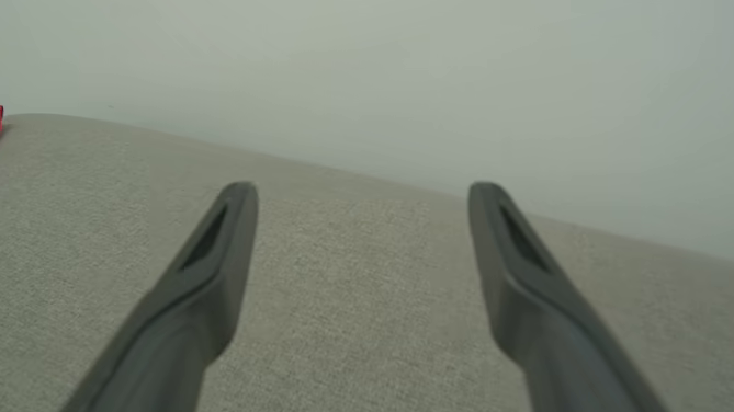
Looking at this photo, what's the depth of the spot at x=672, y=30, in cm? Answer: Close to 49.1 cm.
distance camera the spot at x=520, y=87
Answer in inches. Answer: Approximately 22.4 in.
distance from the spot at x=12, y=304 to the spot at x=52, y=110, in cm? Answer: Just about 66.8 cm.
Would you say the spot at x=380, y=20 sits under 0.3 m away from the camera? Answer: nope
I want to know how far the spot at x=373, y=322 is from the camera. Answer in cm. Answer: The depth is 33.2 cm.
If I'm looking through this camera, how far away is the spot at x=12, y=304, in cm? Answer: It's roughly 33.7 cm from the lens.
